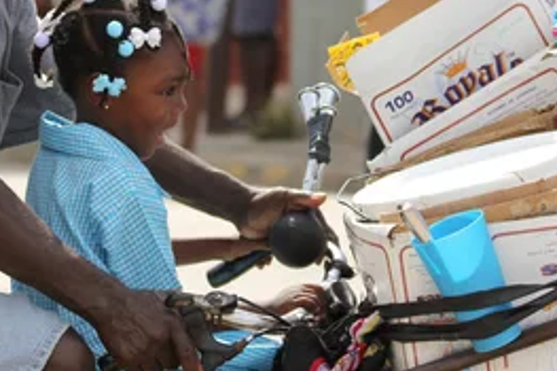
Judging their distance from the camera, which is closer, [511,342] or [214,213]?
[511,342]

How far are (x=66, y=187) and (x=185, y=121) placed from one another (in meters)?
7.03

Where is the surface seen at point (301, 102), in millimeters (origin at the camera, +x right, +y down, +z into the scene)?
(39, -137, 3475)

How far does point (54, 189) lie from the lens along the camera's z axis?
3278mm

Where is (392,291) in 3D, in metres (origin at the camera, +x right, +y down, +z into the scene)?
(0.16, 0.15, 3.00)

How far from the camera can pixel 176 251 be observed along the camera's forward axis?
3572mm

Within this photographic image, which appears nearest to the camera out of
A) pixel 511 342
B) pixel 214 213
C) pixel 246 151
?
pixel 511 342

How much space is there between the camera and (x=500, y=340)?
9.60 feet

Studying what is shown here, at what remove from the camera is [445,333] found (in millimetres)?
2952

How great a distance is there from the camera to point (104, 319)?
9.79 feet

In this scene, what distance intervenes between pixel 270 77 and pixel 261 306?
27.9 feet

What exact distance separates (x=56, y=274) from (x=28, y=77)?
623 mm

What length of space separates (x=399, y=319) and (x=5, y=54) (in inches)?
33.7

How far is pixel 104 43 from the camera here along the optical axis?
10.8 feet

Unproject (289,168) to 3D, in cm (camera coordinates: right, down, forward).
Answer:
(5, -8, 1014)

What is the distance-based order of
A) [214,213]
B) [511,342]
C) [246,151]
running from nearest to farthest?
[511,342], [214,213], [246,151]

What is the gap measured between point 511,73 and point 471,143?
13 cm

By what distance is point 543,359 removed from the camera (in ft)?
9.72

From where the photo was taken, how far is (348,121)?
36.9 feet

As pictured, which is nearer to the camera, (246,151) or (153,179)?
(153,179)

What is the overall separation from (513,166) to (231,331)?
1.87ft

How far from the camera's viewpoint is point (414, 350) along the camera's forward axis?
3028mm
